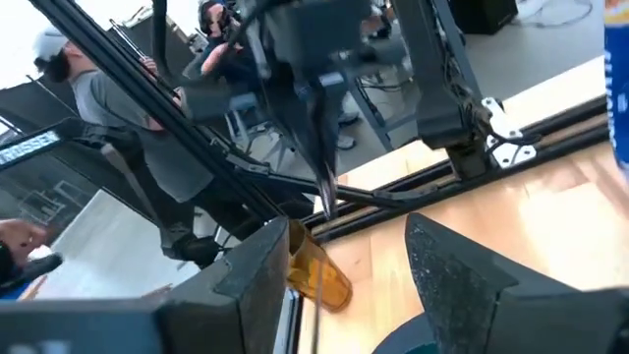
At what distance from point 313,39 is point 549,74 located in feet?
7.07

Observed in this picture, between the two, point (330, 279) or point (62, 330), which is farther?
point (330, 279)

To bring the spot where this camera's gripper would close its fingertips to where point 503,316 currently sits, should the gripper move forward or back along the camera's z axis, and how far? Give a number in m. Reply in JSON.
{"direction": "back", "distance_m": 0.051}

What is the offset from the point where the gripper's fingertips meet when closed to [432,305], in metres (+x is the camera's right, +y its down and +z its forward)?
(0.022, 0.016, -0.024)

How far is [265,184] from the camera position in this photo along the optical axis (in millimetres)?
580

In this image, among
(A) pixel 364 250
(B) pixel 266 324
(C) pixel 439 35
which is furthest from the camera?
(A) pixel 364 250

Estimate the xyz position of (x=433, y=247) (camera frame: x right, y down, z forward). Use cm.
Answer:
(3.2, 1.9, 8.3)

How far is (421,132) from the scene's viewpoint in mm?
469

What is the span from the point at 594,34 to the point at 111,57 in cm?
241.0

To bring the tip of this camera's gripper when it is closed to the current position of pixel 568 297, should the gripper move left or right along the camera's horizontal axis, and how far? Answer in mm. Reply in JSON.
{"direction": "right", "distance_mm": 26}

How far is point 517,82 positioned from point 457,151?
182.0cm

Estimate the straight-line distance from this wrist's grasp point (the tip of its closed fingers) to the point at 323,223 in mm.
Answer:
577

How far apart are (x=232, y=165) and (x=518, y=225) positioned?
0.45m

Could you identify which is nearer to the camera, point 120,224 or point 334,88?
point 334,88

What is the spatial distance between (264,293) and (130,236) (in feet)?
15.64

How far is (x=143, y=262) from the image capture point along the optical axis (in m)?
3.56

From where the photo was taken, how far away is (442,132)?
17.93 inches

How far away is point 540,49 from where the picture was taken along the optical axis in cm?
200.2

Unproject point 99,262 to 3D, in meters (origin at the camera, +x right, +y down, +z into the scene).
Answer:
(-2.798, 1.144, 4.158)

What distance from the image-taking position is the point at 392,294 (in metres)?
0.48

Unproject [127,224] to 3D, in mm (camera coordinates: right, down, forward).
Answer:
(-2541, 681, 4348)

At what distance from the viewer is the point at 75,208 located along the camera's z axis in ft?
11.57

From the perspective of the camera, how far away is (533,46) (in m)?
2.06

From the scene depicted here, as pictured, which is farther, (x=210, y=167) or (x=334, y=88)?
(x=210, y=167)

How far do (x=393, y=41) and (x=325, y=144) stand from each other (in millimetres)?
99

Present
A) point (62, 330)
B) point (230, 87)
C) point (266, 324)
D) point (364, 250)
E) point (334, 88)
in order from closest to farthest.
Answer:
point (62, 330), point (266, 324), point (230, 87), point (334, 88), point (364, 250)

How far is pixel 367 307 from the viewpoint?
0.50m
